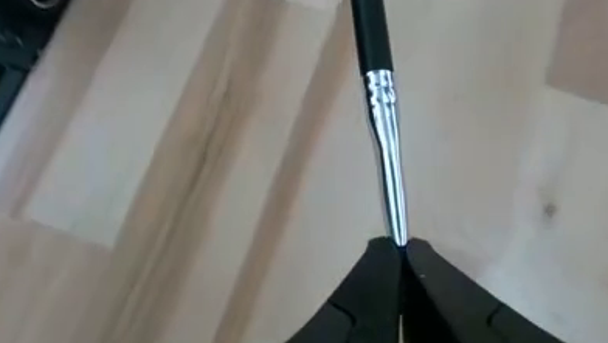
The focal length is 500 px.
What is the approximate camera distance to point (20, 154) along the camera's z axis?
7.39 inches

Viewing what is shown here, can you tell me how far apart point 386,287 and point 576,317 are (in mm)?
126

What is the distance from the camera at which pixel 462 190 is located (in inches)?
7.12

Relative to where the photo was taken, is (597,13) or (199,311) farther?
(597,13)

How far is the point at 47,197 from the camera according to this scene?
183 mm

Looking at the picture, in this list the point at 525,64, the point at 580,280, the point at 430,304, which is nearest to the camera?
the point at 430,304

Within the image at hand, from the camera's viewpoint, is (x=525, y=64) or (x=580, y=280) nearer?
(x=580, y=280)

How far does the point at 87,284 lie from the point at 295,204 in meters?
0.074

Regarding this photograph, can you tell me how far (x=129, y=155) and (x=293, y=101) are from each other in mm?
62

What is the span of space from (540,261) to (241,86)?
0.127 m

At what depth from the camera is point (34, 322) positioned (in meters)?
0.172

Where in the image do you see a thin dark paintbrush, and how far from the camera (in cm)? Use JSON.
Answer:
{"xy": [373, 41], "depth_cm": 11.6}

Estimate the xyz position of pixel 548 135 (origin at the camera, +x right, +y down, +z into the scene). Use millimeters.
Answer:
(94, -14, 186)

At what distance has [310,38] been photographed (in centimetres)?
19.8

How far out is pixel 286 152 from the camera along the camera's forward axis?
0.610ft

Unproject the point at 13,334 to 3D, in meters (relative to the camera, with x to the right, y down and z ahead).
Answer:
(-0.094, 0.053, 0.171)

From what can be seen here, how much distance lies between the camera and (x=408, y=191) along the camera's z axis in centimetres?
18.1

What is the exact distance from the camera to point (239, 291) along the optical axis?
173mm
